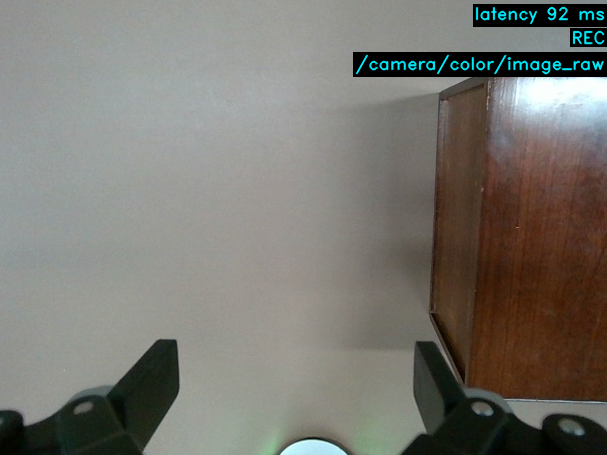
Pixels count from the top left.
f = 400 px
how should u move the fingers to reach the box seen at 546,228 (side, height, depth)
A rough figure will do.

Move 0.23m right, 0.02m up and 0.23m forward.

